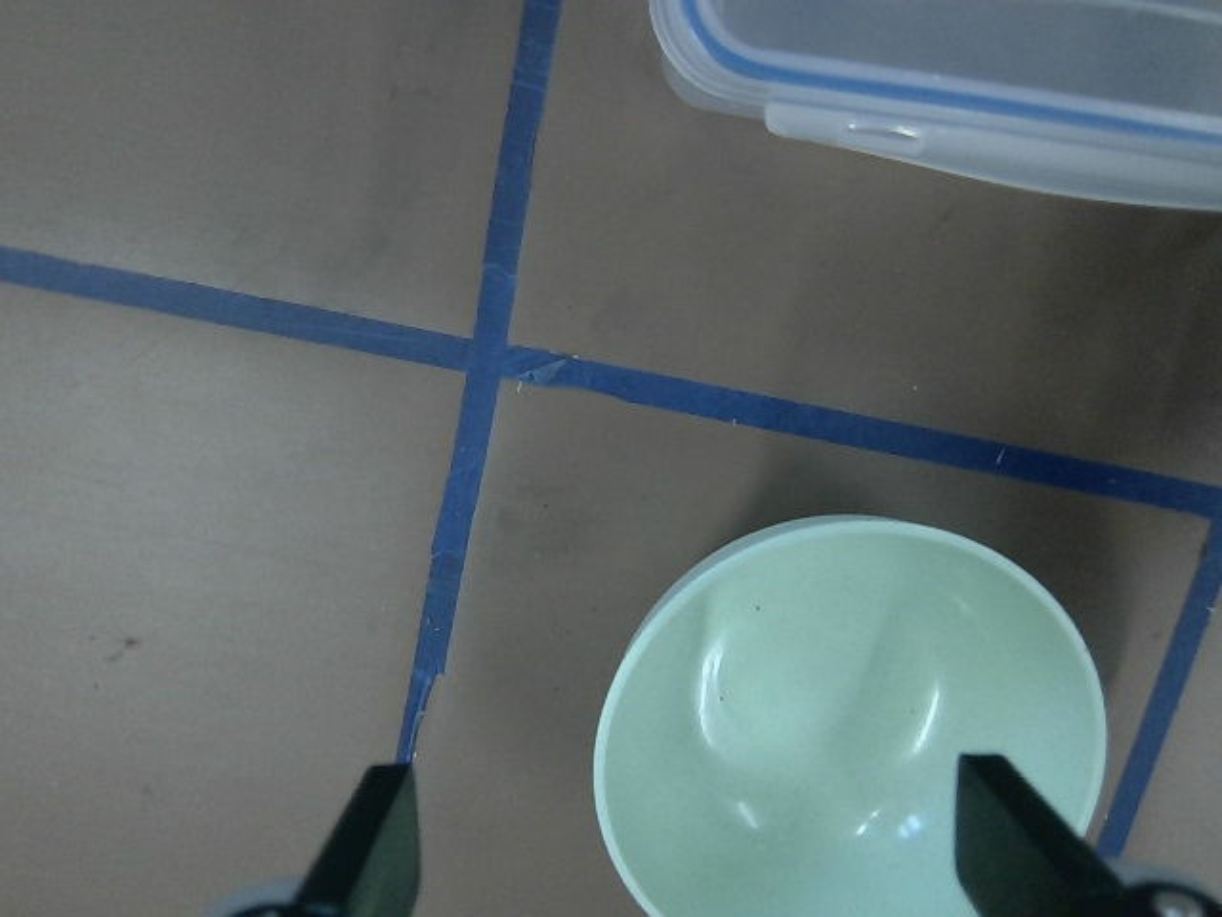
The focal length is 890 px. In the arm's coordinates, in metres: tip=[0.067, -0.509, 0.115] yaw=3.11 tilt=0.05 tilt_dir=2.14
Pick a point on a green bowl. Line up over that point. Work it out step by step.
Green bowl: at (799, 696)
Spot straight below the gripper: (654, 645)
Gap right in the picture ≈ 0.049 m
Gap up in the picture ≈ -0.038 m
Picture right, in the arm's axes = (cos(yaw), sin(yaw)) = (cos(3.11), sin(3.11)) = (-1.000, 0.032)
Picture up, in the arm's axes = (-sin(yaw), cos(yaw)) = (-0.032, -1.000)
Move = gap right × picture right + gap up × picture up = 0.049 × (-1.000, 0.032) + (-0.038) × (-0.032, -1.000) = (-0.048, 0.040) m
Target = tip + move = (0.067, -0.509) + (-0.048, 0.040) = (0.019, -0.469) m
Distance to move = √((-0.048)² + 0.040²) = 0.062 m
Lined up before the move (within 0.02 m)? 0.062 ≥ 0.02, so no
